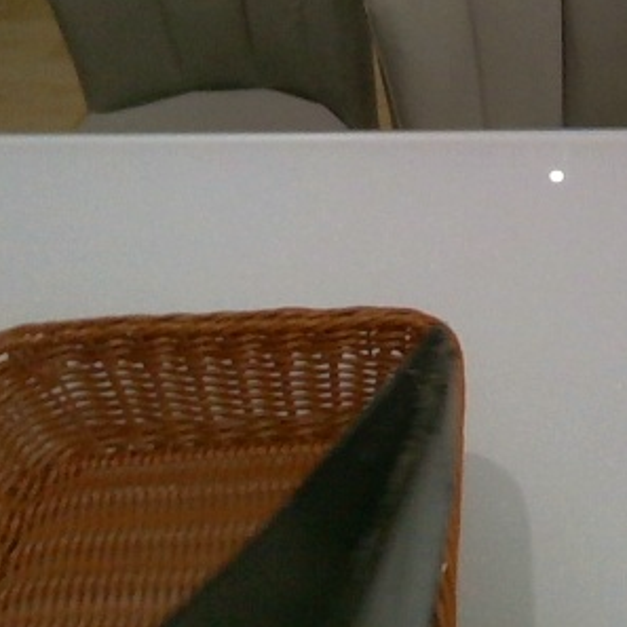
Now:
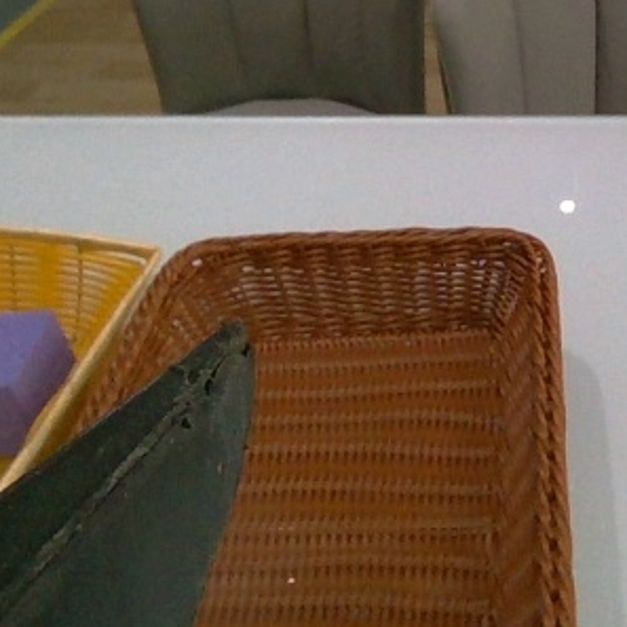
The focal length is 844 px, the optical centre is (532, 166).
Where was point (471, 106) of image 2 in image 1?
[417, 108]
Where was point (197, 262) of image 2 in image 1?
[1, 358]
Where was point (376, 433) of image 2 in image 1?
hidden
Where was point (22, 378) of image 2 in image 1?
out of view
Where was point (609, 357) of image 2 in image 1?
[541, 470]
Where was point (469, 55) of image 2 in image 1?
[411, 50]
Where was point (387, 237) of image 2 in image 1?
[251, 321]
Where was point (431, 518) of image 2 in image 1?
out of view
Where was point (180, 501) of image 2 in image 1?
on the gripper
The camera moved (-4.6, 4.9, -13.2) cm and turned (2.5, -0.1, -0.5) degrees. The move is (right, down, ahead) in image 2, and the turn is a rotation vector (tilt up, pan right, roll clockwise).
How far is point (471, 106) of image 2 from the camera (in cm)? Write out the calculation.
In image 1: (417, 108)
Lens distortion: small
With the camera's turn undone = (417, 108) rotated by (-2.5, 0.1, 0.5) degrees = (419, 144)
Shift in x = 419 − 471 = -52 px
Pixels from centre = 419 − 532 = -113 px
Depth = (focal length × move right − pixels from centre × move ahead) ÷ shift = (844 × (-4.6) − (-113) × (-13.2)) ÷ (-52) = (-3882.4 − 1491.6) ÷ (-52) = -5374 ÷ (-52) = 103.3 cm
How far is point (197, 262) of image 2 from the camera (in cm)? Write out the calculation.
In image 1: (1, 358)
Lens distortion: too large to triangulate
Depth by eye ≈ 54.5 cm
